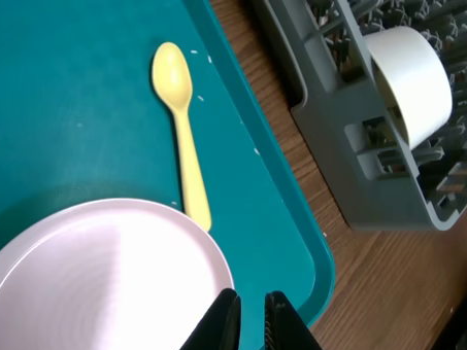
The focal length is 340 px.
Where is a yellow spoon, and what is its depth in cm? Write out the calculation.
Position in the image: (171, 75)
Edge pixels: (162, 44), (209, 229)
Apparent size = √((209 - 162)² + (229 - 44)²) = 191 px
Physical size ≈ 15.6 cm
Distance = focal length · physical size / apparent size = 340 · 15.6 / 191 = 27.8 cm
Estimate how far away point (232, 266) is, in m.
0.308
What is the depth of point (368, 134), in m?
0.304
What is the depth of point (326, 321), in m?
0.368
